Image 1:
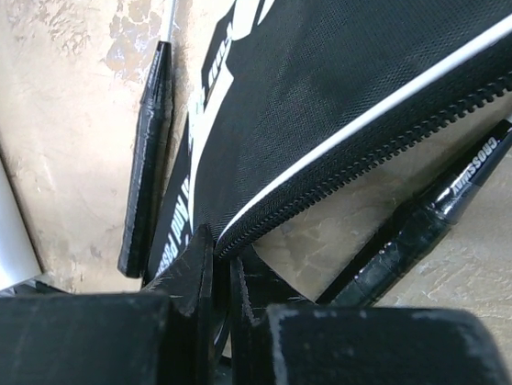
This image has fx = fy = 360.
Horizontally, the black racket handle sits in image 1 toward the left.
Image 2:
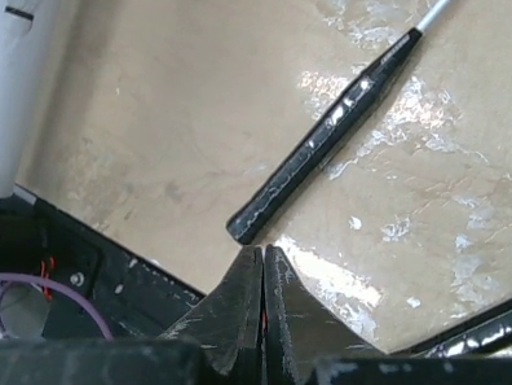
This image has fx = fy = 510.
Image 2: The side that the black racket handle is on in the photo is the right.
